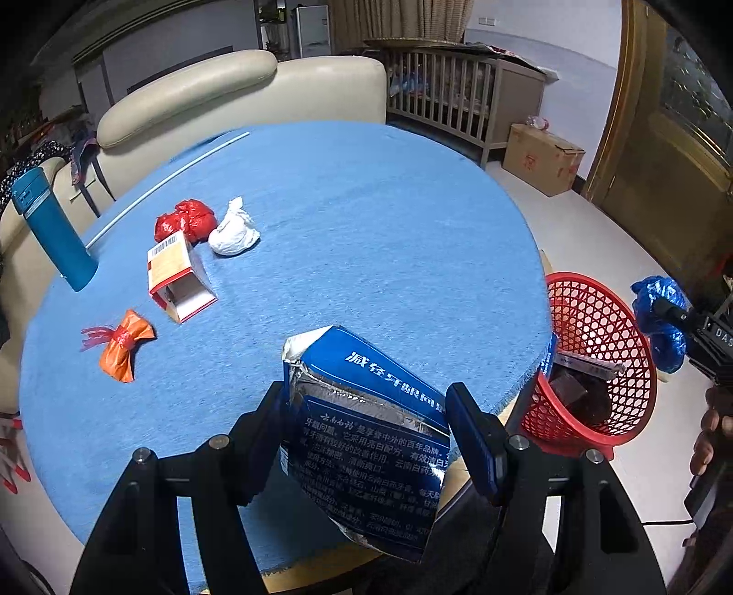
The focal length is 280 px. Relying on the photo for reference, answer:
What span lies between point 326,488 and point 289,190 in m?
0.368

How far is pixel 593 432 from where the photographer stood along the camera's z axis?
191 mm

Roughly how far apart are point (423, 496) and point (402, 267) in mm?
205

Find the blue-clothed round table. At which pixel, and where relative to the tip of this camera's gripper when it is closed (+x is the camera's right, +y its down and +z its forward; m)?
[367, 220], offset (0.003, -0.139, 0.173)

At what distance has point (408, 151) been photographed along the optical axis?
1.416 ft

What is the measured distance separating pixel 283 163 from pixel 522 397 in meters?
0.477

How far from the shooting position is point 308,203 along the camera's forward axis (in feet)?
1.087

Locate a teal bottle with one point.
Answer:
(51, 229)

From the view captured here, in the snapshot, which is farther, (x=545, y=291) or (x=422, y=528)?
(x=545, y=291)

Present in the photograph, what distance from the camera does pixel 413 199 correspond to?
32.9 cm

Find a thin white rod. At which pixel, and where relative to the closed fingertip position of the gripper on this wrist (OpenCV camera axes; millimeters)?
(168, 179), offset (-432, -330, 323)

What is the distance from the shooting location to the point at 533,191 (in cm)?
153.4

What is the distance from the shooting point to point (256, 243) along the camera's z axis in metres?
0.289

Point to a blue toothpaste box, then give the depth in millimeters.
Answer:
(380, 371), 118 millimeters

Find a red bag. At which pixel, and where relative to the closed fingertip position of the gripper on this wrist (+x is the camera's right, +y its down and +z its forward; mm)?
(186, 220), offset (-209, -144, 138)

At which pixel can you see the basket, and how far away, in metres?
[596,321], 0.324 metres

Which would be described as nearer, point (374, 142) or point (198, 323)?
point (198, 323)

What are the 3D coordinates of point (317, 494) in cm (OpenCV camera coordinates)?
(-1.9, 7.4, 9.7)

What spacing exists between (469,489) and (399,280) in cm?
17.9

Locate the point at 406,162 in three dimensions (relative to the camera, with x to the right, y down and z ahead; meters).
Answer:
(0.066, -0.240, 0.399)

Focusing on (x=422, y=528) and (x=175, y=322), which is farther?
(x=175, y=322)

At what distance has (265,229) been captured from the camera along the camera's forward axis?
0.303 m

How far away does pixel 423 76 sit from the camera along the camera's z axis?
5.068 ft
